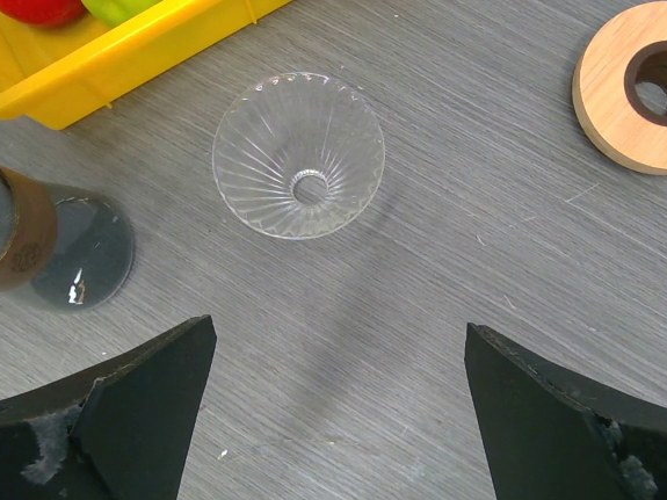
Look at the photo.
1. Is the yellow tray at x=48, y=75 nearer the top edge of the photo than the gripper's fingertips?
Yes.
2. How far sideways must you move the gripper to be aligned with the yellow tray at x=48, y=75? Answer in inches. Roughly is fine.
Left 7 inches.
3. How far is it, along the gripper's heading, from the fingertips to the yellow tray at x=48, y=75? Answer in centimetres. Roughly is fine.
19 centimetres.
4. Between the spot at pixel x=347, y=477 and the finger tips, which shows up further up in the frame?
The finger tips.
